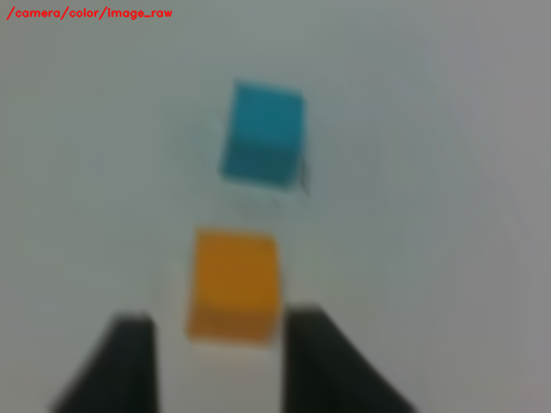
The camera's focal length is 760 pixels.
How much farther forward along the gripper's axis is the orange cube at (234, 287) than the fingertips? ~20.0 cm
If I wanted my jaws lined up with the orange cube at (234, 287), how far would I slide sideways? 2.5 cm right
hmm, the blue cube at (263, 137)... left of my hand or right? Right
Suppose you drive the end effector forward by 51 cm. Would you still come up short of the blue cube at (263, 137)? No
